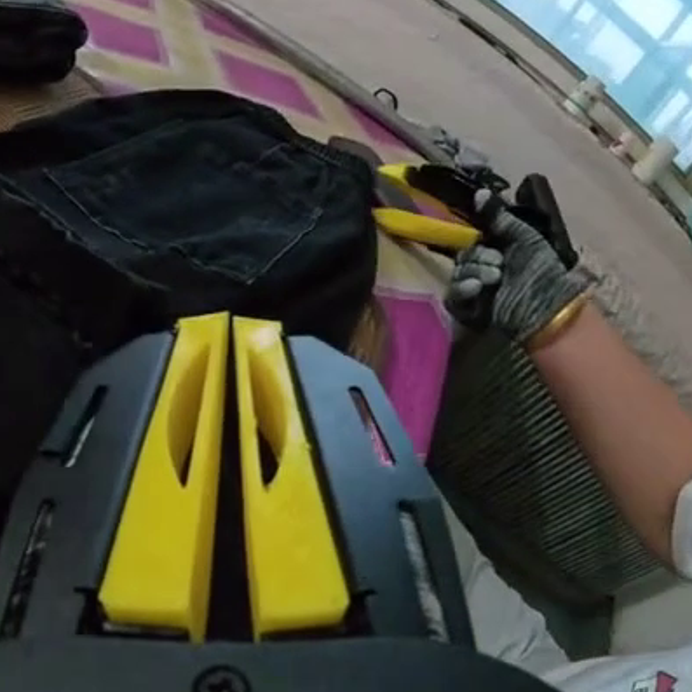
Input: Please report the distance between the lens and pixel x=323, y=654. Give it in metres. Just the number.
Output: 0.053
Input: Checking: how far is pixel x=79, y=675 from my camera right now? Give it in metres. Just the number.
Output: 0.044
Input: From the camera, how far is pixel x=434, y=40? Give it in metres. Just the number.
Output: 1.169
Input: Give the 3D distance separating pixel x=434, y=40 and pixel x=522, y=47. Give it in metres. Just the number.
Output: 0.294
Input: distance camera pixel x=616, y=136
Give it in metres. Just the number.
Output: 1.298
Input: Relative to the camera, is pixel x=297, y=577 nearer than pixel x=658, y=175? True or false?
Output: True.
